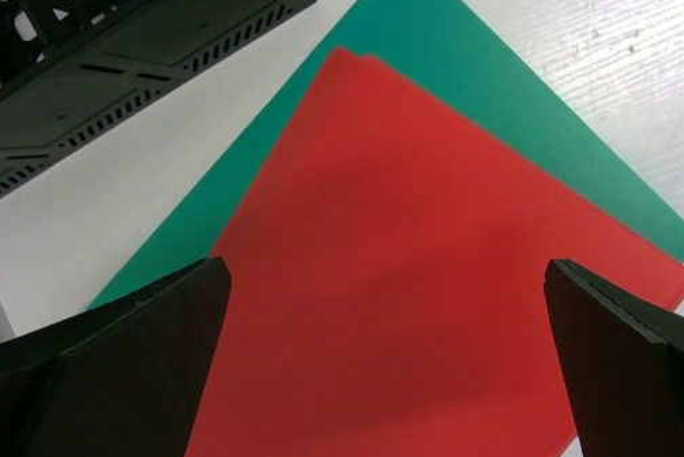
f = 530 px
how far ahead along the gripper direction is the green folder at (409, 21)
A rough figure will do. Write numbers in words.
six inches
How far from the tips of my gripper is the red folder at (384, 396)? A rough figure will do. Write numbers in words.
six inches
